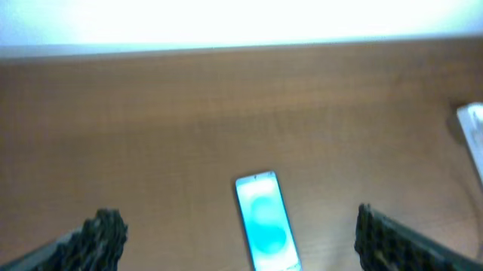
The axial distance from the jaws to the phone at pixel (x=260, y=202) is 0.249 metres.
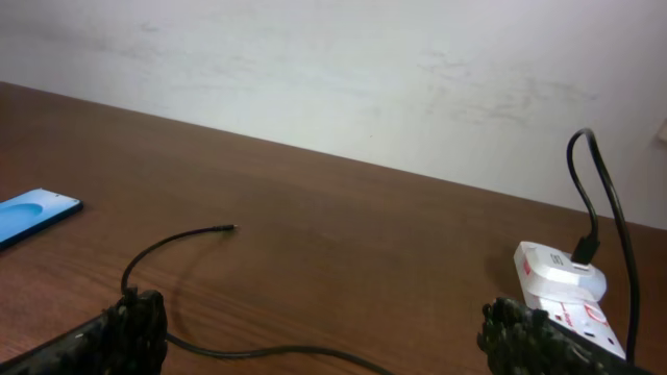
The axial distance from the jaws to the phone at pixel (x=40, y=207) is 0.266 metres.
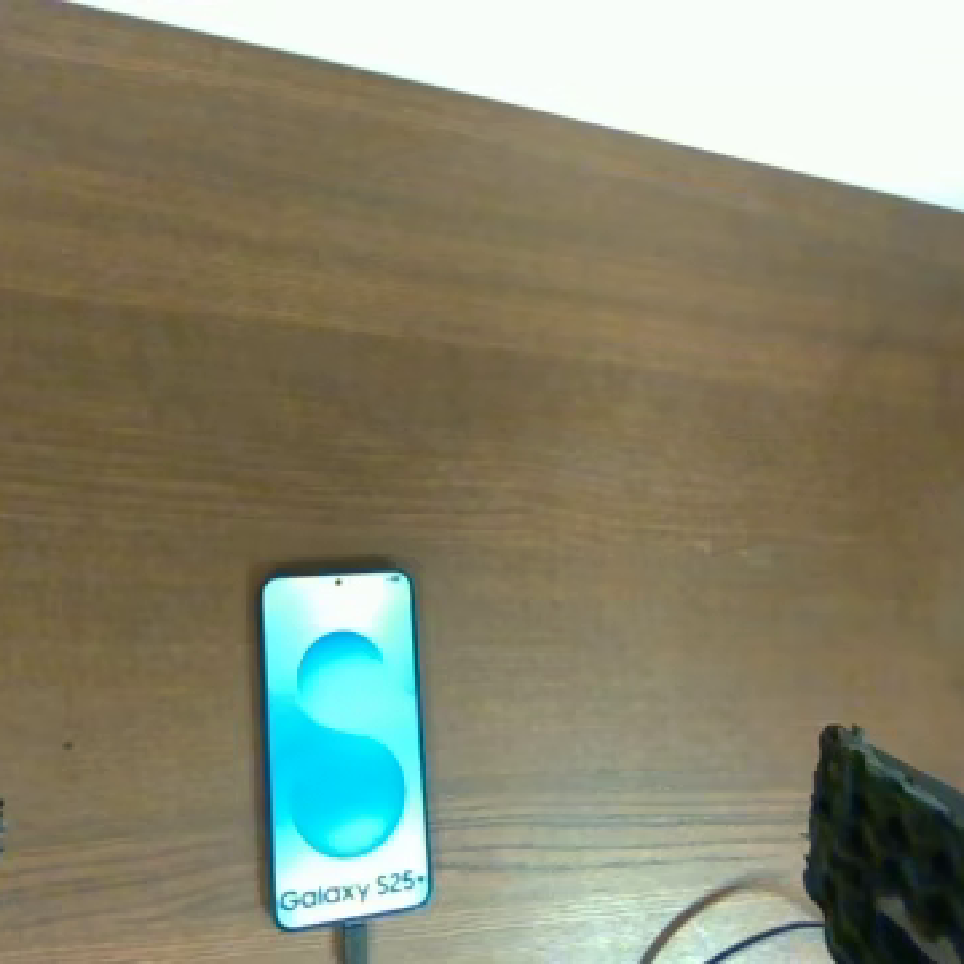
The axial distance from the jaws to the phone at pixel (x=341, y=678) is 0.255 metres.
